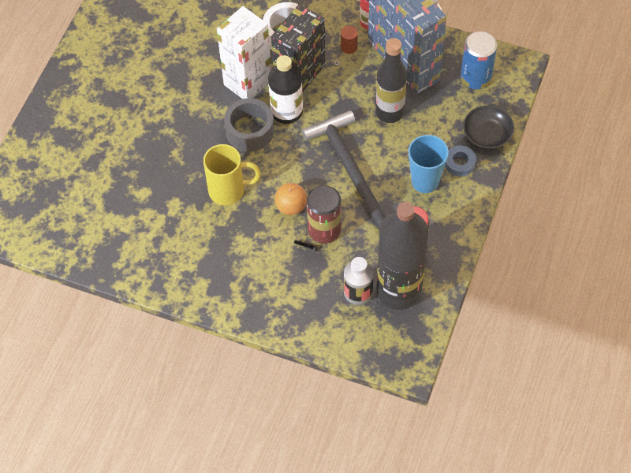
> What is the depth value of the box at (414, 35)?
2.72 metres
> Would the bowl at (488, 127) be more than 1.2 metres from the camera in this shot? True or false?
True
> How much more remote from the camera is the point at (88, 372) than the point at (391, 165)?
0.72 metres
> which one is more distant the cup at (427, 162) or the point at (487, 24)
The point at (487, 24)
> Estimate depth: the point at (256, 175).
2.71 metres
> What's the straight distance from the bowl at (488, 127) over to the box at (414, 35)?
0.26 metres
> Hey, which is nearer the camera, the point at (606, 270) or the point at (448, 101)?
The point at (448, 101)
